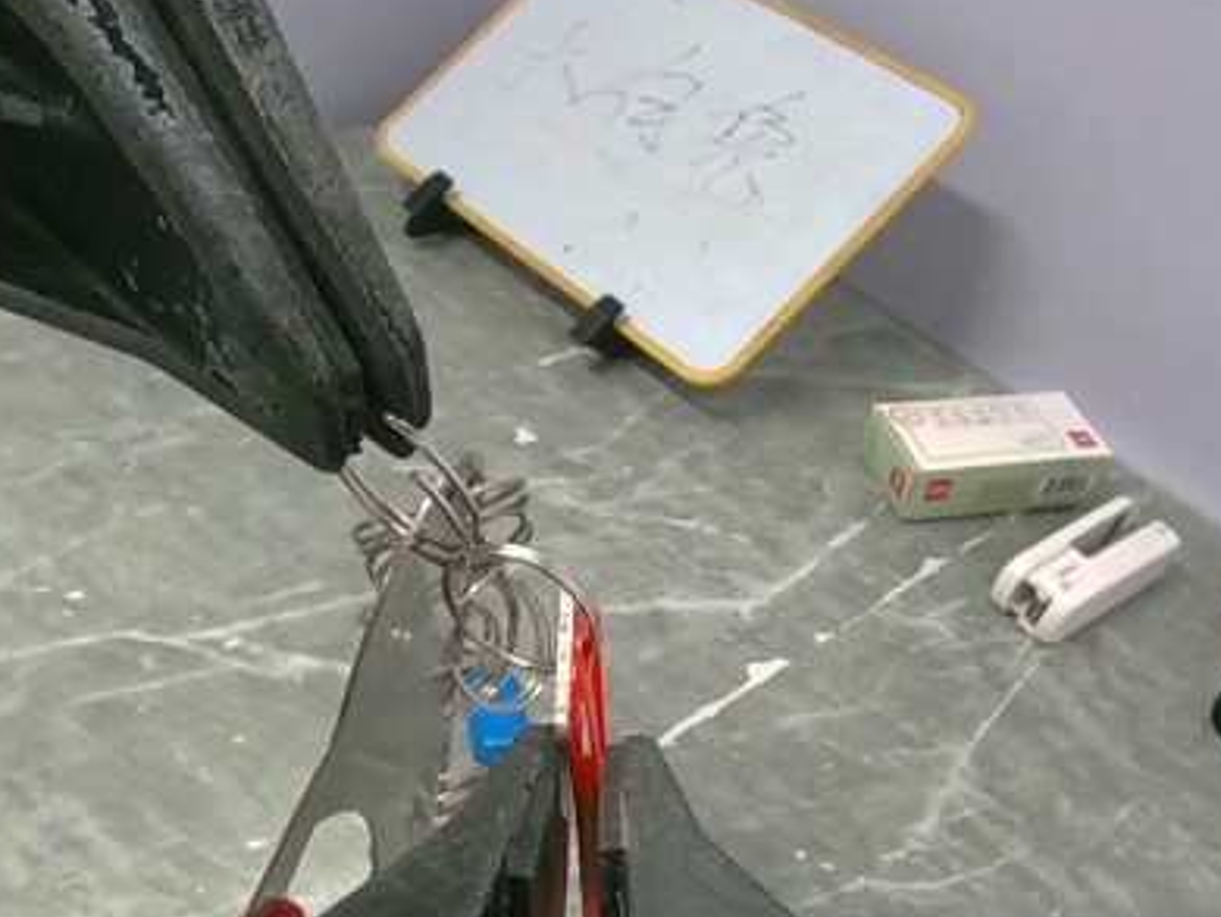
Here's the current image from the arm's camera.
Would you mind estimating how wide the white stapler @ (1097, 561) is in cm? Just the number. 4.3
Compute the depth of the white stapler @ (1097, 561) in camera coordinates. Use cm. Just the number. 56.6
